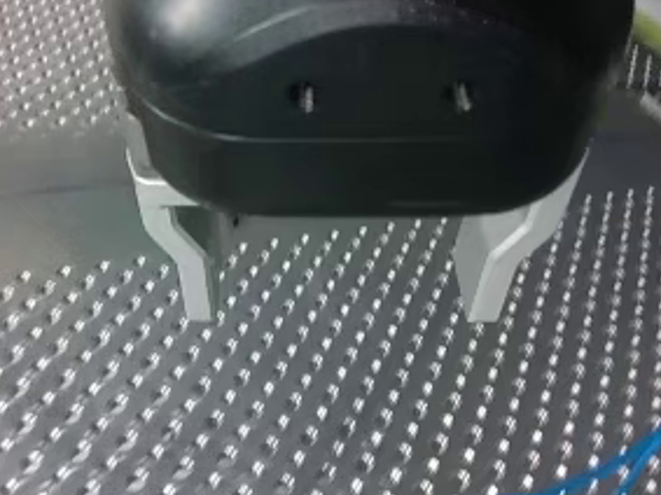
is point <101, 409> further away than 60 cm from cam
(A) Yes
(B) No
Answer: B
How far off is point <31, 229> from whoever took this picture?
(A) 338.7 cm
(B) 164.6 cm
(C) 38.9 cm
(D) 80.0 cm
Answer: C
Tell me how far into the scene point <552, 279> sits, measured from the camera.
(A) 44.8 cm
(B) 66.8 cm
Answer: A
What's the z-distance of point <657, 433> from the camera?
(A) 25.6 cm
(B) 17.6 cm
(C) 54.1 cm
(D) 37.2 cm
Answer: D
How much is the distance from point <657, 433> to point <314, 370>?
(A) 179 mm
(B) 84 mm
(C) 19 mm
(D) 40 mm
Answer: A
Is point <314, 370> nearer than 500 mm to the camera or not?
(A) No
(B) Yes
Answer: B
